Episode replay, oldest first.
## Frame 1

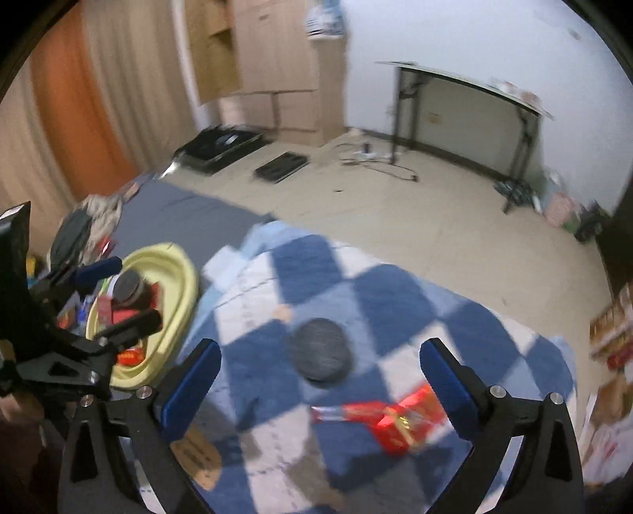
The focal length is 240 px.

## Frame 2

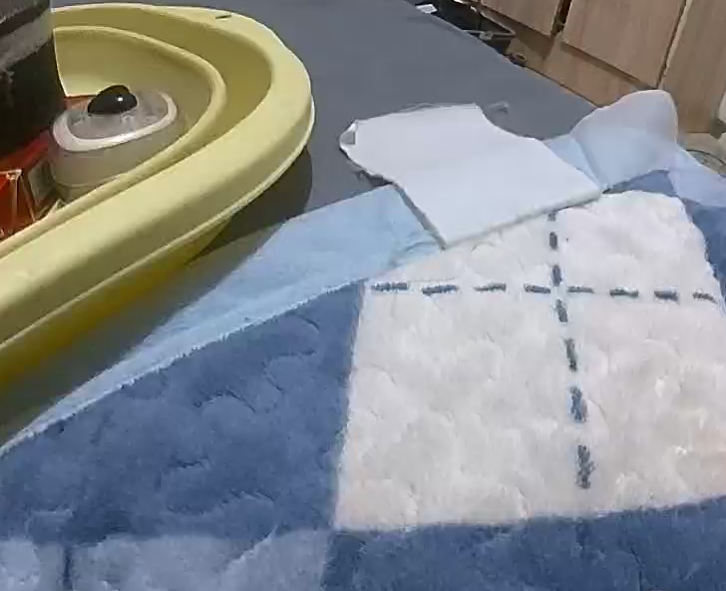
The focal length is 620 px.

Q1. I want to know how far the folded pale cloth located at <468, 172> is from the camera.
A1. 20.5cm

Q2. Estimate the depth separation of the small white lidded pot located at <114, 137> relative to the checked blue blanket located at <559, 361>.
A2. 3.6cm

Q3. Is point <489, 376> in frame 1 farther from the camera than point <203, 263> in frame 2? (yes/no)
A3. yes

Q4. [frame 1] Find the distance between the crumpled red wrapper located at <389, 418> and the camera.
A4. 22.1cm

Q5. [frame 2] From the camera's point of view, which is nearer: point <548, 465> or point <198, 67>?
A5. point <548, 465>

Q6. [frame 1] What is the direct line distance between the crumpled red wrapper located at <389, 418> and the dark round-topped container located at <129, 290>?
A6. 39.6cm

